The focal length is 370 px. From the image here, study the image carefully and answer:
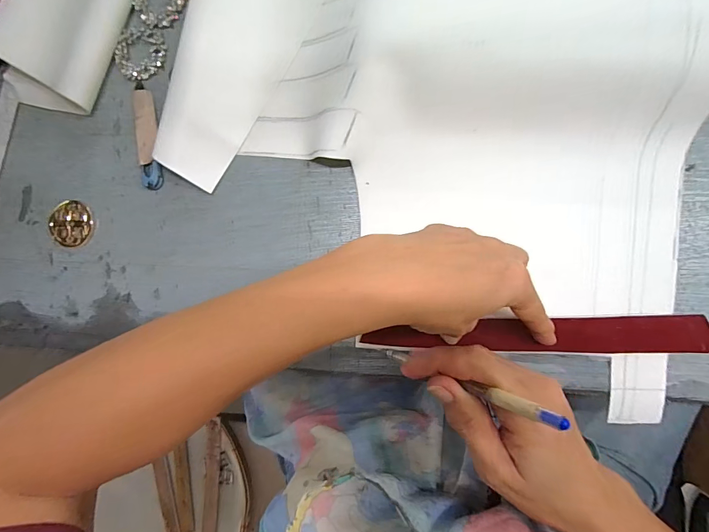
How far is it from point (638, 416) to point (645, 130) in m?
0.216

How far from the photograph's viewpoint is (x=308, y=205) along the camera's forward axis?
332 mm

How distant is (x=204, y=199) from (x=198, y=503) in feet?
1.599

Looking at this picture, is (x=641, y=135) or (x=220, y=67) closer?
(x=641, y=135)

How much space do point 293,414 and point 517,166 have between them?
365mm

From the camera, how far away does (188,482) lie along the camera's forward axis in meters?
0.562

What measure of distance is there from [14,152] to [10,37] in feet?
0.345

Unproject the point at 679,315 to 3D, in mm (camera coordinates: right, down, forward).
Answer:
(245, 37, 298)

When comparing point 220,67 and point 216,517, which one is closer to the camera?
point 220,67

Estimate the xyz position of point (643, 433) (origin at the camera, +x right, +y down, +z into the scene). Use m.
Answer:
(0.293, 0.171, 0.399)

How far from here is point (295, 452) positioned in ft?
1.509

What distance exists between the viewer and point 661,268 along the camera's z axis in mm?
300

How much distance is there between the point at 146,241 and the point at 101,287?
0.064 metres

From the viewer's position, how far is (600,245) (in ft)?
1.002

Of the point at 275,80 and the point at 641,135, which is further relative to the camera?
the point at 275,80

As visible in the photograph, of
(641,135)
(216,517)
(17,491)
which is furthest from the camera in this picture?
(216,517)

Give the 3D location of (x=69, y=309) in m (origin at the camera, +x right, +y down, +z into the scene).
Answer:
(-0.279, 0.042, 0.350)

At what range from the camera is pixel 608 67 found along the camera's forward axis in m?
0.275

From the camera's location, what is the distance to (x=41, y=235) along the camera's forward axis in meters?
0.356

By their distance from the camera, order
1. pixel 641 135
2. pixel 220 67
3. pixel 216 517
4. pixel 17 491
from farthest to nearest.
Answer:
pixel 216 517
pixel 220 67
pixel 641 135
pixel 17 491

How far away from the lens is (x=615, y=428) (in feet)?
1.327

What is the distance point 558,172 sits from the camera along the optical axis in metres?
0.314

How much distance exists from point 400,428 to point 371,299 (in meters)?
0.228
